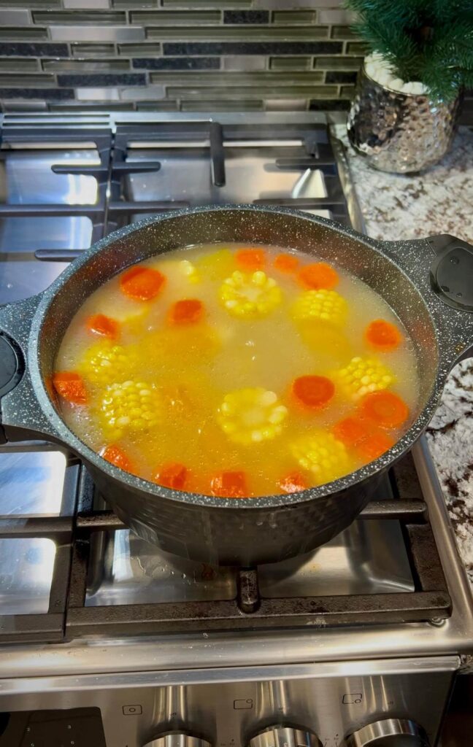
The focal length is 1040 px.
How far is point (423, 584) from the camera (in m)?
0.747
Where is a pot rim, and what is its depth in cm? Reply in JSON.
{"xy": [198, 497], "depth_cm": 64.6}
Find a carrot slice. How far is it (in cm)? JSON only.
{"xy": [141, 283], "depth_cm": 85.5}
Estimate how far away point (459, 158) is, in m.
1.106
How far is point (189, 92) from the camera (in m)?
1.108
